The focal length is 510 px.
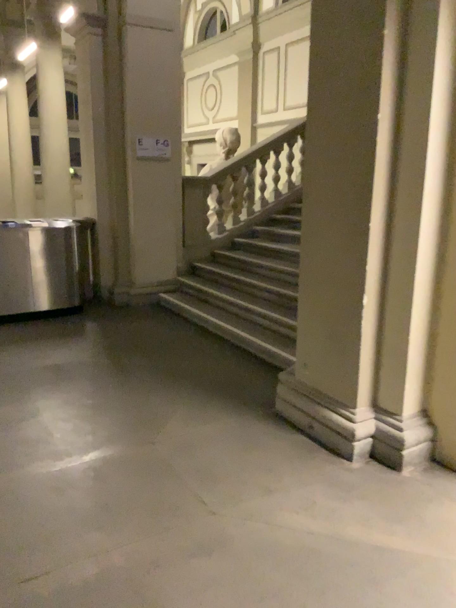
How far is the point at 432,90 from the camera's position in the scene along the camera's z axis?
7.77 feet

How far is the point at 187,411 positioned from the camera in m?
3.31

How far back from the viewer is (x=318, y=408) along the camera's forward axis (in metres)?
2.95

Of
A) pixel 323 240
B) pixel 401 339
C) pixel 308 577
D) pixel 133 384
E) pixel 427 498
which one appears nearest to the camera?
pixel 308 577

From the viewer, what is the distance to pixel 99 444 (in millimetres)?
2875

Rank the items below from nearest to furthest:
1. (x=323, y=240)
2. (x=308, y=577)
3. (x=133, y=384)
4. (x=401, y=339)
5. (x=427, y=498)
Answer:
(x=308, y=577) < (x=427, y=498) < (x=401, y=339) < (x=323, y=240) < (x=133, y=384)

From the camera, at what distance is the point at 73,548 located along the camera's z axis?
6.73ft

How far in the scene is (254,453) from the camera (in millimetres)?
2797

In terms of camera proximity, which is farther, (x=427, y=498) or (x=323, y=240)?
(x=323, y=240)

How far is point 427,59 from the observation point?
92.8 inches

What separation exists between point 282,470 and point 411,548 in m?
0.74

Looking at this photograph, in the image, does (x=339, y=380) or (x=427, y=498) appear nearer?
(x=427, y=498)

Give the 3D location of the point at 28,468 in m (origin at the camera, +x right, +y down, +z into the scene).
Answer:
(-1.03, 0.88, 2.63)

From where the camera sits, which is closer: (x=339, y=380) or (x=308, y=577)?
(x=308, y=577)

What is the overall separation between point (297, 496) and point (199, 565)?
0.63 metres

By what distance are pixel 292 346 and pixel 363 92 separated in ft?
7.33

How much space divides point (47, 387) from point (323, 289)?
2.09 meters

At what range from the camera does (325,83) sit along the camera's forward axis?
2.74 meters

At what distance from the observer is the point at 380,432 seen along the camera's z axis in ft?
8.89

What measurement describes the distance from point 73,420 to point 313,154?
2148 millimetres

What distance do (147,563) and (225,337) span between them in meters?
2.76

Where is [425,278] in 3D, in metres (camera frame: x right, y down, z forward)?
(1.01, -0.10, 2.58)

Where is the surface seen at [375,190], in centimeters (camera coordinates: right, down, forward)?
(75, -54, 256)
